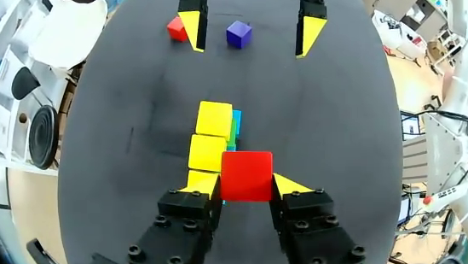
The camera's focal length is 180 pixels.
[request] Subtracting the camera distance of the purple cube at (x=239, y=32) from that of the red cube at (x=247, y=170), is the result negative or positive?
[reply] negative
[request] If the robot collected items in top-down order as shown in the photo, which of the red cube at (x=247, y=170) or the purple cube at (x=239, y=32) would be collected later?
[reply] the red cube
[request] If the camera's view of one object were obstructed by the other after lining them up, which would be doing the obstructing, the red cube at (x=247, y=170) or the purple cube at (x=239, y=32)?
[reply] the red cube
